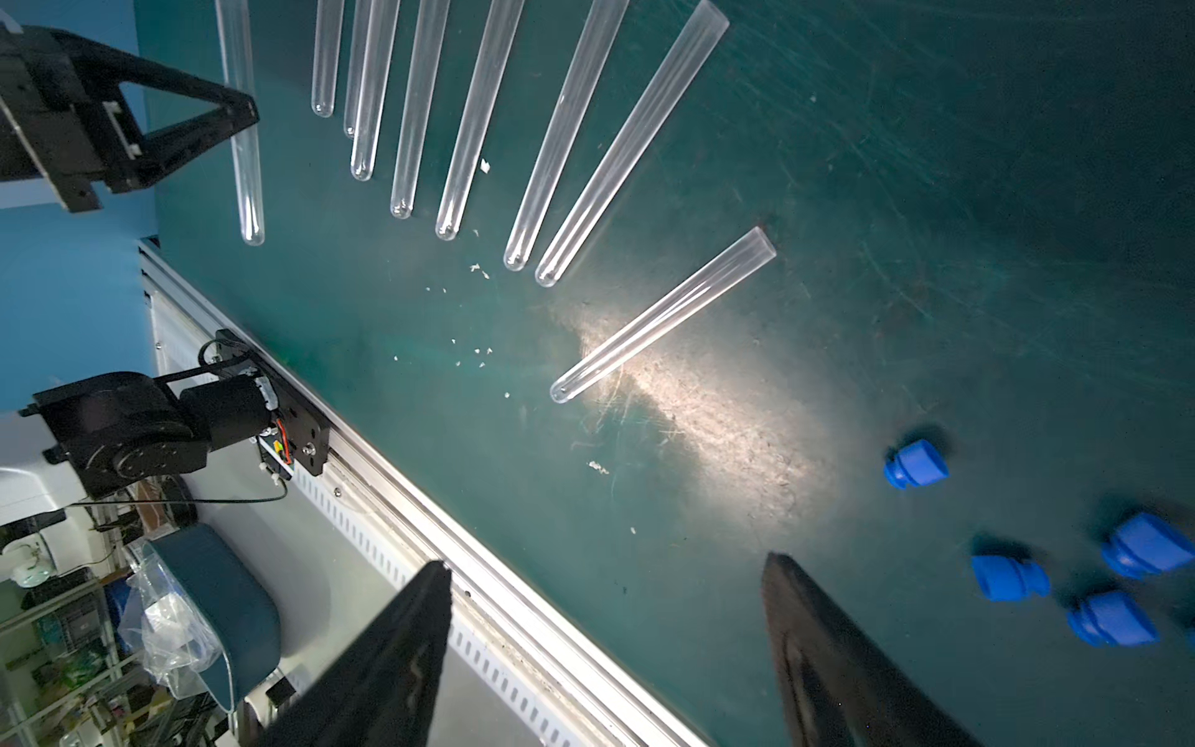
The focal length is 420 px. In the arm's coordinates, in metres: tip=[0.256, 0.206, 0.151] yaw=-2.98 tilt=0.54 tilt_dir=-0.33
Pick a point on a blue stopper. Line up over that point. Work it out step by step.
Blue stopper: at (915, 468)
Where the gripper would land: (728, 398)
Error right in the picture: about 0.080 m
Error up in the picture: about -0.014 m
Picture right, in the arm's axes = (cos(yaw), sin(yaw)) = (cos(-2.98), sin(-2.98)) = (-0.987, -0.161)
Picture up, in the arm's axes = (-sin(yaw), cos(yaw)) = (0.161, -0.987)
Move = error right * picture right + error up * picture up = 0.080 * (-0.987, -0.161) + (-0.014) * (0.161, -0.987) = (-0.081, 0.001) m
New position = tip + move = (0.256, 0.206) + (-0.081, 0.001) = (0.175, 0.207) m
Length of the move = sqrt((-0.081)^2 + 0.001^2) = 0.081 m
Already lined up (within 0.02 m)? 0.081 >= 0.02, so no
